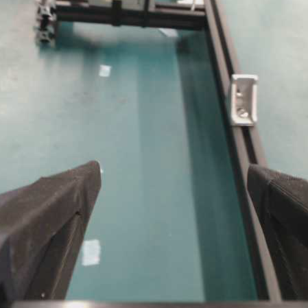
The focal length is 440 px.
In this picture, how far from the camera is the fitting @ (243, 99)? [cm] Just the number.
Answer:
33.7
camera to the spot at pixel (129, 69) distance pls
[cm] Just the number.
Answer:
42.2
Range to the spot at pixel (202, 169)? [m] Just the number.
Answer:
0.341
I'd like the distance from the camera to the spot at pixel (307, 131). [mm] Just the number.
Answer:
384
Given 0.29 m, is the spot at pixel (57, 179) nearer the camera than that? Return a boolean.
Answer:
True
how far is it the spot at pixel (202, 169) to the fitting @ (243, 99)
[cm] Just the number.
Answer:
6.3
